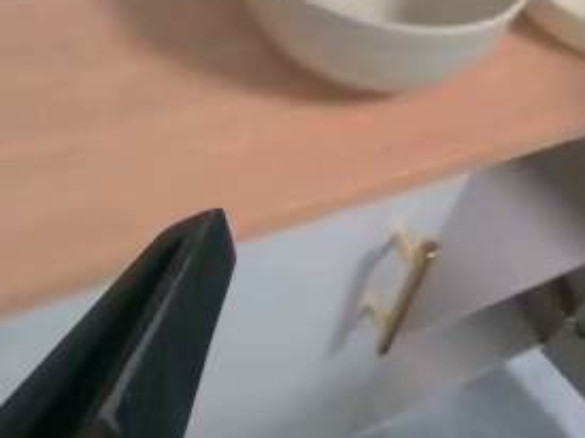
the spot at pixel 11,234 depth from viewpoint (mm) = 247
the spot at pixel 469,126–the spot at pixel 473,394 distance (mm) = 810
proximity winner the spot at pixel 445,71 vs the spot at pixel 552,249 = spot at pixel 445,71
camera-to-spot at pixel 469,126 distance (mm) = 313
